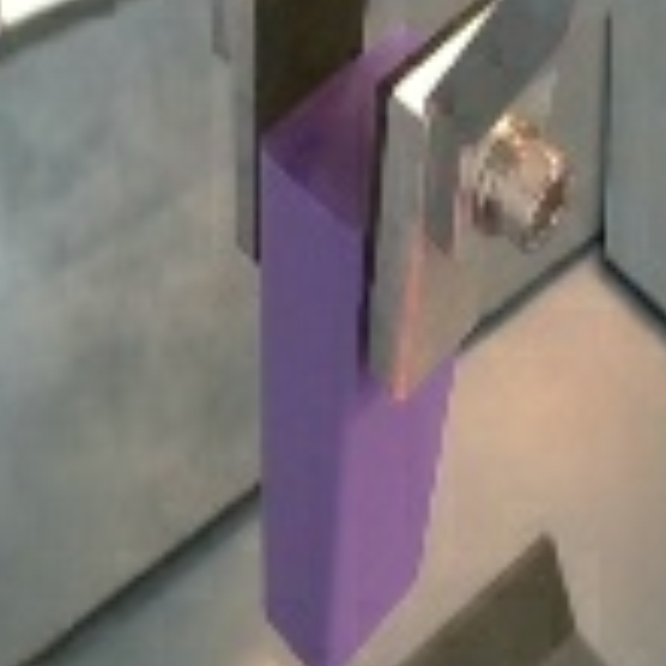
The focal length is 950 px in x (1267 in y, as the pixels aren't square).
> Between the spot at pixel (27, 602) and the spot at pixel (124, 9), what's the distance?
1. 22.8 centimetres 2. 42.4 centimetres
1. 22.8 centimetres
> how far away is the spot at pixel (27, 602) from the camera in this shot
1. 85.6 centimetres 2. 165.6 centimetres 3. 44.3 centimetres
3. 44.3 centimetres
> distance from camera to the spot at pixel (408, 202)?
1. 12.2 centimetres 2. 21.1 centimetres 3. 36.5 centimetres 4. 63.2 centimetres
1. 12.2 centimetres
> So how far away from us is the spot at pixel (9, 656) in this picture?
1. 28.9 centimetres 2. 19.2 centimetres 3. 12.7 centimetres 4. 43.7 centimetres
4. 43.7 centimetres
